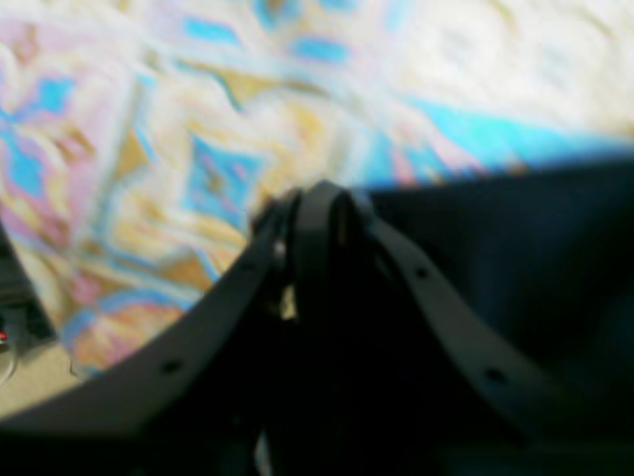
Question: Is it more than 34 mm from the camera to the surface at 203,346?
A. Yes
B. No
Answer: A

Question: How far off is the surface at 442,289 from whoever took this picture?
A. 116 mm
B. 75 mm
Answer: B

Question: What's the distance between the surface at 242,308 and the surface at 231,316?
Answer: 3 mm

